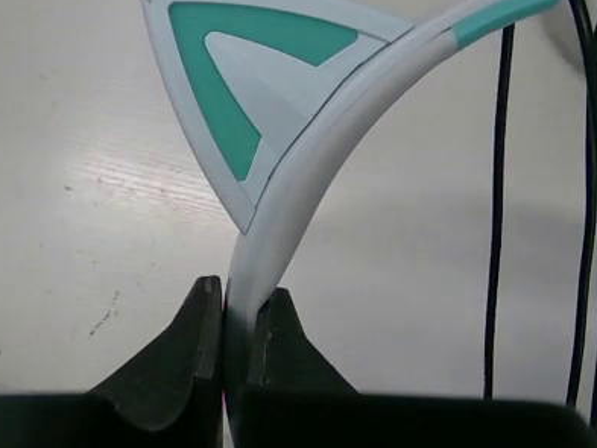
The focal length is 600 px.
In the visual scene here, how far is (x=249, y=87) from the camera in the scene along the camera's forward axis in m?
0.119

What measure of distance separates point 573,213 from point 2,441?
47.9 cm

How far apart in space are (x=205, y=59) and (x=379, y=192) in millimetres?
349

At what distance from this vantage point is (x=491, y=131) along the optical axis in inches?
18.11

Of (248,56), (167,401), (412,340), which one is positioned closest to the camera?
(167,401)

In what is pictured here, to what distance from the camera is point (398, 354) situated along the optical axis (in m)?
0.450

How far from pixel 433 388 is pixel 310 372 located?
1.276ft

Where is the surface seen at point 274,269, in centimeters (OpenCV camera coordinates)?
(-0.5, 1.0, 12.5)

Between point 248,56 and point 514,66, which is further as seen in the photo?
point 514,66

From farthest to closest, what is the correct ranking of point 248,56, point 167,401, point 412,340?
point 412,340 → point 248,56 → point 167,401

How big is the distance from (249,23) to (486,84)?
1.257 ft

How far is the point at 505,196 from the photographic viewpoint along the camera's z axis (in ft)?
1.499

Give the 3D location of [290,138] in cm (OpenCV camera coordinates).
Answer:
(-0.2, -1.7, 12.1)

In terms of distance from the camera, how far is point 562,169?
1.503 ft

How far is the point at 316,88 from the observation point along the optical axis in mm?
119

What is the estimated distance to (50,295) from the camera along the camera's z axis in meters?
0.454

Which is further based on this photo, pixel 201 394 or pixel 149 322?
pixel 149 322

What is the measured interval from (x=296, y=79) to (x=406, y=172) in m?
0.349

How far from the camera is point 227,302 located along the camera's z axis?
0.401 ft

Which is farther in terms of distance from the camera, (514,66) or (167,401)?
(514,66)

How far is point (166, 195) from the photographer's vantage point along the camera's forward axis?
0.459 m

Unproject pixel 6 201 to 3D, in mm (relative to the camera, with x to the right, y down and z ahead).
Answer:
(-230, -18, 459)

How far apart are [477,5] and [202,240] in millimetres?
362
